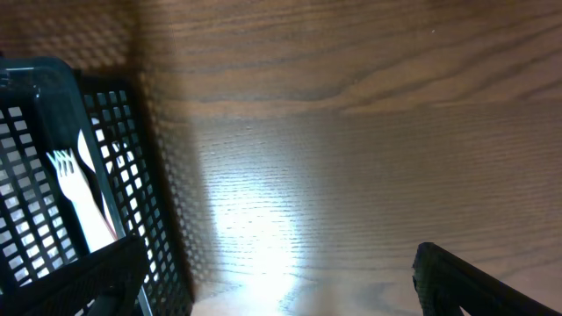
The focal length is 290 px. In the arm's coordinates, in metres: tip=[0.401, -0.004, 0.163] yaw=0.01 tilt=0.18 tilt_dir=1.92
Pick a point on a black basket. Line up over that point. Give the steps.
Black basket: at (46, 114)
Going straight down, the gripper lands at: (290, 146)
Offset right in the image ≈ -0.232 m
Offset up in the image ≈ 0.026 m
Image right, in the arm's axes = (cos(yaw), sin(yaw)) = (cos(0.01), sin(0.01)) = (1.000, 0.010)
Image up, in the arm's axes = (-sin(yaw), cos(yaw)) = (-0.010, 1.000)
Move = offset right · image right + offset up · image up = -0.232 · (1.000, 0.010) + 0.026 · (-0.010, 1.000) = (-0.232, 0.024) m
Goal = tip + move = (0.401, -0.004) + (-0.232, 0.024) = (0.169, 0.020) m
Distance to move = √((-0.232)² + 0.024²) = 0.233 m
Lined up before the move (within 0.02 m)? 0.233 ≥ 0.02, so no
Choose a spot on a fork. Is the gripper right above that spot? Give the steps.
Fork: at (73, 183)
Going straight down, the gripper lands at: (290, 146)
Offset right in the image ≈ -0.208 m
Offset up in the image ≈ -0.038 m
Image right, in the arm's axes = (cos(yaw), sin(yaw)) = (cos(0.01), sin(0.01)) = (1.000, 0.010)
Image up, in the arm's axes = (-sin(yaw), cos(yaw)) = (-0.010, 1.000)
Move = offset right · image right + offset up · image up = -0.208 · (1.000, 0.010) + (-0.038) · (-0.010, 1.000) = (-0.208, -0.040) m
Goal = tip + move = (0.401, -0.004) + (-0.208, -0.040) = (0.193, -0.044) m
Distance to move = √((-0.208)² + (-0.040)²) = 0.212 m
Lined up (within 0.02 m)? 0.212 ≥ 0.02, so no
